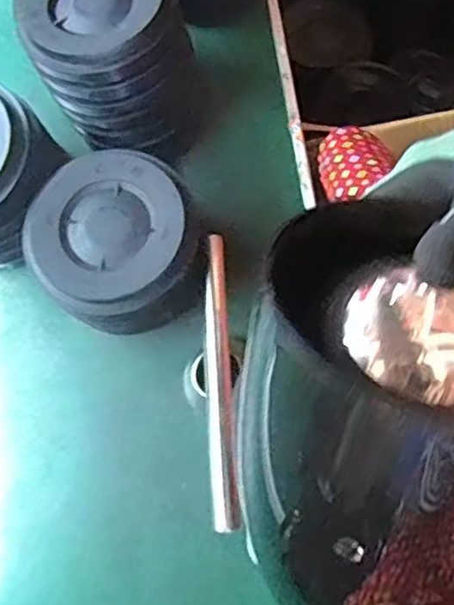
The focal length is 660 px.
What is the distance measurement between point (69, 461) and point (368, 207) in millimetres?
364

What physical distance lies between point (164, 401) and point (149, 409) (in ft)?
0.043

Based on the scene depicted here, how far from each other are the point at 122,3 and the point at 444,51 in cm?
52.9

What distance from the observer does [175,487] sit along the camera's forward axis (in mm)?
548

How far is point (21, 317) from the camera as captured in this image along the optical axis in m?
0.591

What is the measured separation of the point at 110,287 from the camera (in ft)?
1.572

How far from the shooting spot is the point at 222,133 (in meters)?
0.592

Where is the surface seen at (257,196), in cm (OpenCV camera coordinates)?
(2.7, -9.5, 57.6)

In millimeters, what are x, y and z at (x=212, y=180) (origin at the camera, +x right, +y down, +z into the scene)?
(-13, -109, 577)

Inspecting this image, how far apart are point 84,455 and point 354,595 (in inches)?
11.62

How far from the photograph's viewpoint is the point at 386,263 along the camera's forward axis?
29.1 centimetres

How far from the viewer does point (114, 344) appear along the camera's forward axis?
574 millimetres

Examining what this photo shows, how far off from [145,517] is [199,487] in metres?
0.047

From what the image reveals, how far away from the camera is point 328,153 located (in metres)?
0.534

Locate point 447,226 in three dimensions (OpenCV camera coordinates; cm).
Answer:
(9.2, -3.2, 26.8)

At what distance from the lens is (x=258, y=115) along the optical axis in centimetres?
60.2

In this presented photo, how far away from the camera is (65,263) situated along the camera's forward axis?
481mm

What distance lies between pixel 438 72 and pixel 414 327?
0.689 meters
